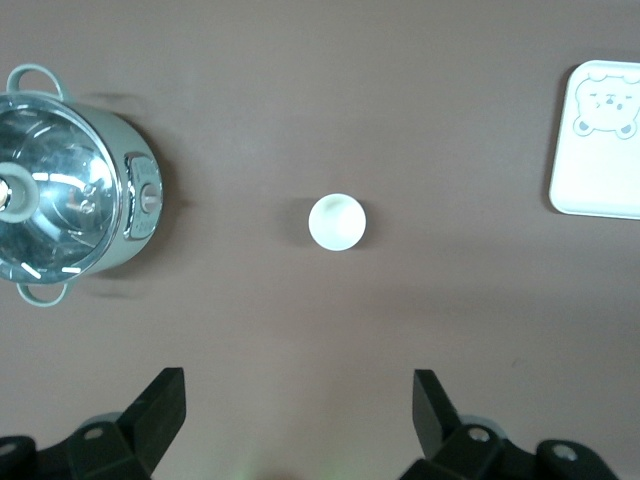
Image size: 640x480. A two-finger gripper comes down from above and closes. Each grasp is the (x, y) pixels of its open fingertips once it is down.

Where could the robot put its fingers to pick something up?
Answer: [[306, 217], [368, 223]]

